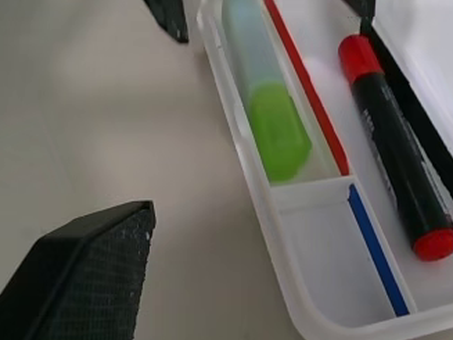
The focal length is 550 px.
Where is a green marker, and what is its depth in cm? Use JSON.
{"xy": [274, 122], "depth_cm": 21.8}
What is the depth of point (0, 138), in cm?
21.0
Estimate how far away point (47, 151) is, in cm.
20.9
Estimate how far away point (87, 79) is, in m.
0.235
